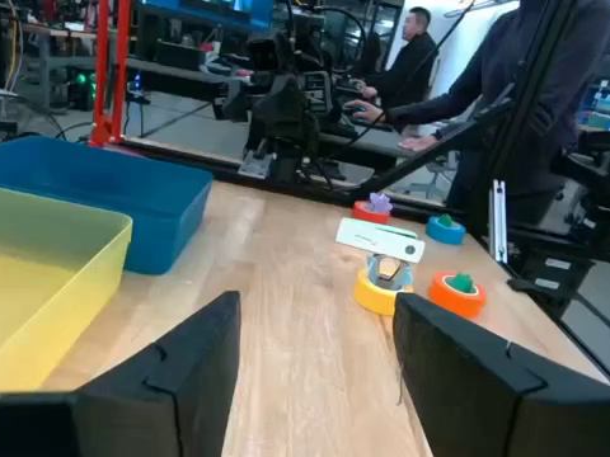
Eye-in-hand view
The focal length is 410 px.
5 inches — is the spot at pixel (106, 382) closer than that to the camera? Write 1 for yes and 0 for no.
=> 1
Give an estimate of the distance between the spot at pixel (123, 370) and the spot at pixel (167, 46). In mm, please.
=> around 1120 millimetres
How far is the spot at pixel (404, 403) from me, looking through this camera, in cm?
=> around 33.1 centimetres
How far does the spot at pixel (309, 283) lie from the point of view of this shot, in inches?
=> around 18.6 inches
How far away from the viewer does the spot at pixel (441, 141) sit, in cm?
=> around 72.5 centimetres
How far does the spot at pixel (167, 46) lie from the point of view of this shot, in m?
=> around 1.020 metres
